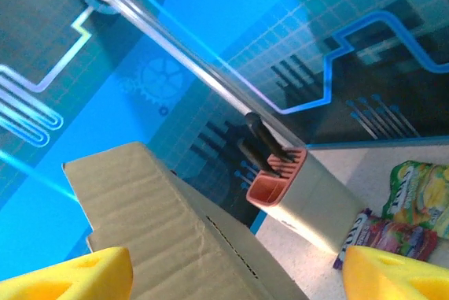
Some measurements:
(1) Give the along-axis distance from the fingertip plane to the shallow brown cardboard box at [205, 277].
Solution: approx. 0.043 metres
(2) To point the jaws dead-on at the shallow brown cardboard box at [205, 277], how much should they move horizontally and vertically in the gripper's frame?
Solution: left 0.015 metres and down 0.056 metres
